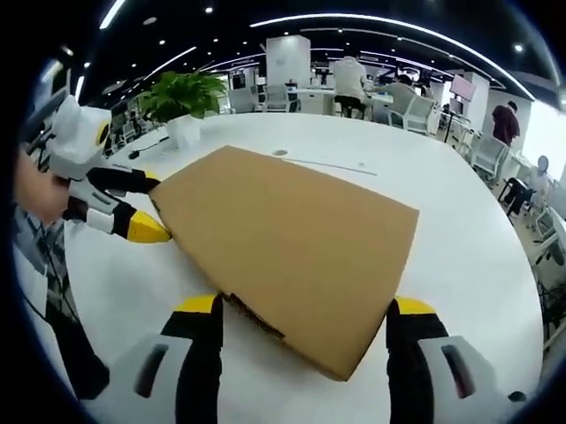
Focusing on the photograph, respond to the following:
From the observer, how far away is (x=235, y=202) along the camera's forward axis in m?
0.158

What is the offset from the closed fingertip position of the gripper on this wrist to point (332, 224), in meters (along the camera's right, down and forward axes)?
(0.014, -0.049, 0.008)

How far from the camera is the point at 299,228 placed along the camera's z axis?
0.441 ft

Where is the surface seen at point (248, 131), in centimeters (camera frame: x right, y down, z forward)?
(-19.7, -34.0, 67.5)

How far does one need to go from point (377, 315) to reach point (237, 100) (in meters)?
3.736

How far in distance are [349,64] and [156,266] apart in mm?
2653

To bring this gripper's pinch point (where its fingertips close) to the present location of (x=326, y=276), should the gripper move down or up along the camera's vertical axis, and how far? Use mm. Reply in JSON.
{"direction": "up", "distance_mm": 20}

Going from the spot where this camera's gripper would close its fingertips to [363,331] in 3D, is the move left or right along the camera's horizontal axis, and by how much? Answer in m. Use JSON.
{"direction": "right", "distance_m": 0.024}

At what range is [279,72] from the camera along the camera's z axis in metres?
4.309

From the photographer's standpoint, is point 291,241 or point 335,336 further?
point 291,241

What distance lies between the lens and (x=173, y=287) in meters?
0.190

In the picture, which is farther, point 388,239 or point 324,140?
point 324,140

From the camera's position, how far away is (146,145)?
79.2 centimetres

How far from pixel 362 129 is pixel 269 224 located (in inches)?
28.57

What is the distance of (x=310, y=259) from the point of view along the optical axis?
0.115 meters

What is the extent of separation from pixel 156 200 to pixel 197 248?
120 millimetres

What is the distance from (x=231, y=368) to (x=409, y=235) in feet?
0.661

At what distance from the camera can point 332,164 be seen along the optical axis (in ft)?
1.387

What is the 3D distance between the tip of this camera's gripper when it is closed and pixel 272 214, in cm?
6.7

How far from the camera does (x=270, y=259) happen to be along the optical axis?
116mm

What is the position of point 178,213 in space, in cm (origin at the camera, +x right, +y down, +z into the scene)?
(-11.6, -0.2, 15.4)

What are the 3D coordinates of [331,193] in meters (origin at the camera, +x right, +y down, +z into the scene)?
(0.029, -0.019, 0.162)

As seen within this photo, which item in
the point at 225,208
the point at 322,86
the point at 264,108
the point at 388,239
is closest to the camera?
the point at 388,239

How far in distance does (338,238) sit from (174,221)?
14.5cm

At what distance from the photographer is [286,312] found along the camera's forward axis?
91 mm

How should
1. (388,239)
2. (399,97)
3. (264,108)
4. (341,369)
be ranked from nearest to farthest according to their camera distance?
1. (341,369)
2. (388,239)
3. (399,97)
4. (264,108)
